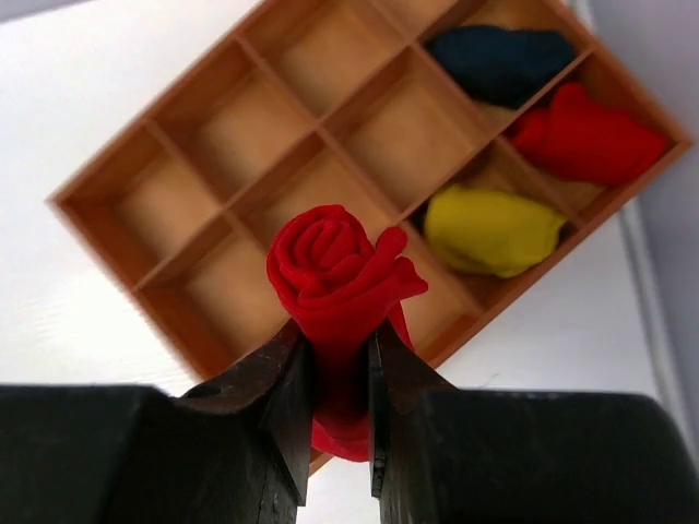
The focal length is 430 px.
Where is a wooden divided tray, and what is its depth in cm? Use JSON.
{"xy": [248, 168], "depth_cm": 32.5}
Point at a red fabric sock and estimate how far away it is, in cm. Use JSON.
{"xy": [581, 139], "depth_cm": 27.5}
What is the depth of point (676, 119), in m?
0.295
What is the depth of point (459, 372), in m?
0.323
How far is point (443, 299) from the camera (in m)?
0.317
